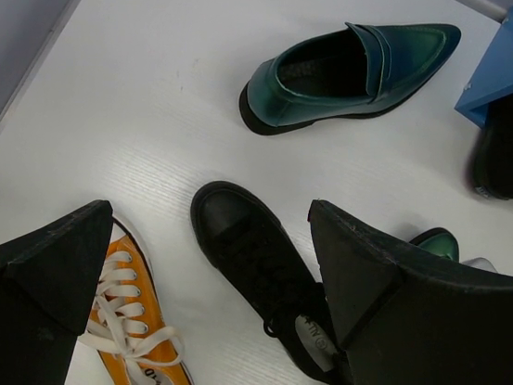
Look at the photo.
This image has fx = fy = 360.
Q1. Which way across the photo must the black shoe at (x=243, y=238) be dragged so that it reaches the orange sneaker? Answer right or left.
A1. left

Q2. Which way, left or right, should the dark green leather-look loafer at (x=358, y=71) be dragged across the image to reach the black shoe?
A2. left

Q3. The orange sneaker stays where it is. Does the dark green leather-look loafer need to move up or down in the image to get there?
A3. down

